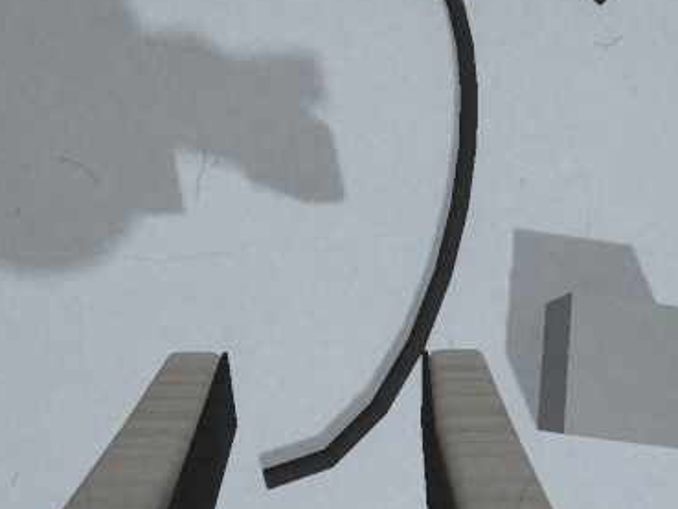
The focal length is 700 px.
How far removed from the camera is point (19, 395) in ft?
0.55

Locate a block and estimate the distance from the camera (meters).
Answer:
(623,372), 0.151 meters

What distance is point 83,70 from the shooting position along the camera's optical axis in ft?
0.60

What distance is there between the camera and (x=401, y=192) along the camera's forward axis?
179 mm

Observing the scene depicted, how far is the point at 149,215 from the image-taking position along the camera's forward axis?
177mm

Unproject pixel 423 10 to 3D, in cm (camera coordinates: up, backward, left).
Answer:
(6.8, -19.0, -2.3)

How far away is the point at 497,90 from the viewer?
18.5 cm

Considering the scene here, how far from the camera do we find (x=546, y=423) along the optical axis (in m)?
0.16

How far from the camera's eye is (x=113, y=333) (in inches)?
6.72

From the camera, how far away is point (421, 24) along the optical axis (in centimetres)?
18.9

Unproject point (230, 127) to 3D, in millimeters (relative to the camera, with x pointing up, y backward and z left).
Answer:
(33, -182, 28)
